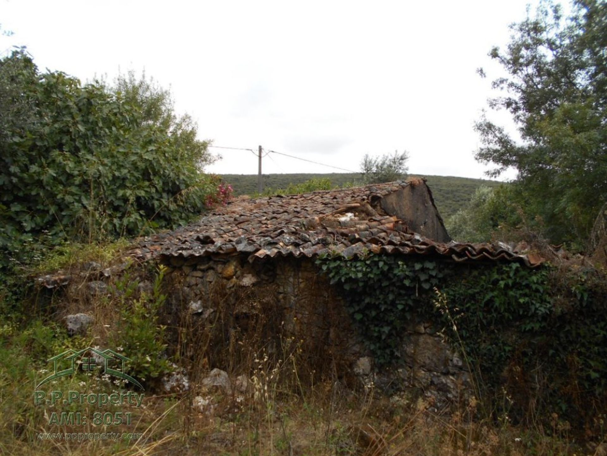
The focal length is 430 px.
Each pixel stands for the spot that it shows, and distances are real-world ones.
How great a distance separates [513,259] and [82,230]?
6.68 metres

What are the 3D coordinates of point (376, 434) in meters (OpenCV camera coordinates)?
(0.59, 1.67, 3.46)

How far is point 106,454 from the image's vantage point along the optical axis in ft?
9.89

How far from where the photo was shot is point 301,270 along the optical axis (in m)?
5.89

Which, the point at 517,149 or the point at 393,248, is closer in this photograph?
the point at 393,248

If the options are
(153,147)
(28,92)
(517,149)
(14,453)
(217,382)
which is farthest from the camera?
(517,149)

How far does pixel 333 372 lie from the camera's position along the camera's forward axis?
14.9ft

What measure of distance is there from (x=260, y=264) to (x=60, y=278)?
3.13 m

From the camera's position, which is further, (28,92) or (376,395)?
(28,92)

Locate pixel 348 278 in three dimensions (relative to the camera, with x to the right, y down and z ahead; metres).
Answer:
(0.55, 0.62, 5.24)

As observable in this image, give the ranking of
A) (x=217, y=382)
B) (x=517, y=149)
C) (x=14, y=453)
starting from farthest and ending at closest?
(x=517, y=149) > (x=217, y=382) > (x=14, y=453)

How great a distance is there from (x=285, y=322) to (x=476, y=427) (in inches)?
107

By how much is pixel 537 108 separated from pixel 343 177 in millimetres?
27299

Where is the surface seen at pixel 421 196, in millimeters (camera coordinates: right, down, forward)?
(2769, -739, 9977)

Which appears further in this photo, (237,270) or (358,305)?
(237,270)

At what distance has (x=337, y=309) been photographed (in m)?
5.56

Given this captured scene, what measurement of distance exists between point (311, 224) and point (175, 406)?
12.1ft

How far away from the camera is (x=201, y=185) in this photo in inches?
400

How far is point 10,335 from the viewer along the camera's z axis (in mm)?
5703

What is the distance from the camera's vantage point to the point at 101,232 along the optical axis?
726 centimetres

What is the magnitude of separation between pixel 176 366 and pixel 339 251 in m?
2.38

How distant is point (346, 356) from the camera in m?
5.42

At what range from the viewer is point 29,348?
5.29 metres
